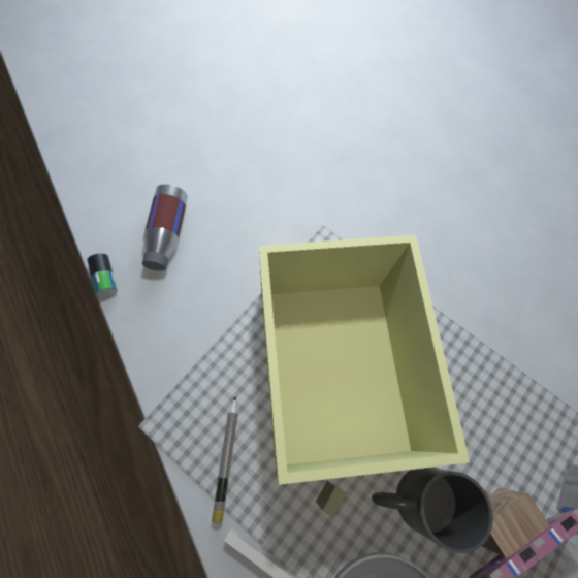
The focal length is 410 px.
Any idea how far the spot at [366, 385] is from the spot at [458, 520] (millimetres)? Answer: 163 millimeters
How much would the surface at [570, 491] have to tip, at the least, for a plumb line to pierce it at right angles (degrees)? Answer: 90°
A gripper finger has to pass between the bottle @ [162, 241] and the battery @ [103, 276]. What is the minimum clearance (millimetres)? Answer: 39 millimeters
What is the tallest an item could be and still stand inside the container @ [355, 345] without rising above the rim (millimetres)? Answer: 123 millimeters
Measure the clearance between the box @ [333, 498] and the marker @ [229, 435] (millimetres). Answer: 96 millimeters
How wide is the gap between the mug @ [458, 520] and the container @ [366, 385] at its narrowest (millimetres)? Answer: 10 millimeters
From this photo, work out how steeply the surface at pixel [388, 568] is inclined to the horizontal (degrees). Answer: 41°
